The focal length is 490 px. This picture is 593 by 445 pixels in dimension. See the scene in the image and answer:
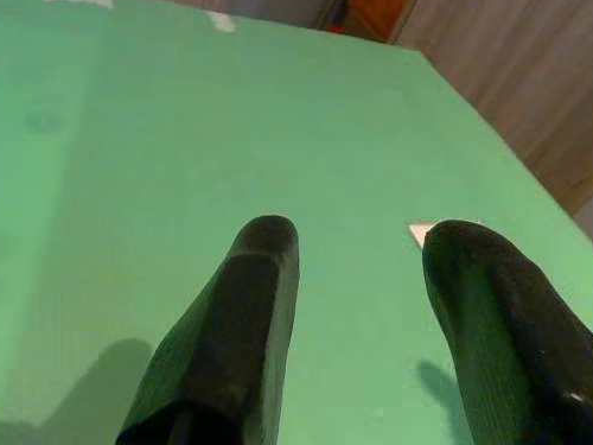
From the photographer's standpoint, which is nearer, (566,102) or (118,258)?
(118,258)

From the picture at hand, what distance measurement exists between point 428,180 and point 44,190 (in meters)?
0.24

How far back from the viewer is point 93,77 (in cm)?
28.4

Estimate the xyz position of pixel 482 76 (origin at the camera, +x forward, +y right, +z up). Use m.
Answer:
(0.803, 0.323, 0.253)

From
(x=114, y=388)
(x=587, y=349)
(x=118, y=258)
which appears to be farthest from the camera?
(x=118, y=258)

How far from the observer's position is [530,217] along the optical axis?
359 mm

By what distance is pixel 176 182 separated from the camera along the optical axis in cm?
25.1

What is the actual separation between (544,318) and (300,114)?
288 mm

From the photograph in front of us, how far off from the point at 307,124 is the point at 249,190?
8.9 cm

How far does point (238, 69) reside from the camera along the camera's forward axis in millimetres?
348

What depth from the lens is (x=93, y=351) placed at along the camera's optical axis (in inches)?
7.22

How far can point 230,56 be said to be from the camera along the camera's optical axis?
357 millimetres

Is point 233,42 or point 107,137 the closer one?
point 107,137

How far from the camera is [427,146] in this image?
0.37m

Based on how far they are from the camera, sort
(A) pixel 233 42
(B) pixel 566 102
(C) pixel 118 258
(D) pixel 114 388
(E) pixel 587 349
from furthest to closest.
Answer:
(B) pixel 566 102, (A) pixel 233 42, (C) pixel 118 258, (D) pixel 114 388, (E) pixel 587 349

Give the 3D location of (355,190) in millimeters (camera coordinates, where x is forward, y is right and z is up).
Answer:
(297, 37, 20)

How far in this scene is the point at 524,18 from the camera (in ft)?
2.39

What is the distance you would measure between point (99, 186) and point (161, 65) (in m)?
0.12

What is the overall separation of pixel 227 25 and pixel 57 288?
0.27 metres

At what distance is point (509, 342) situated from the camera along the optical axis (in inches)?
2.51

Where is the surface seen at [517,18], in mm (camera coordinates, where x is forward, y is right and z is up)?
(735, 357, 329)

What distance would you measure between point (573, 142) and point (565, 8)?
0.21 m

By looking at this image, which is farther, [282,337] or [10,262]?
[10,262]
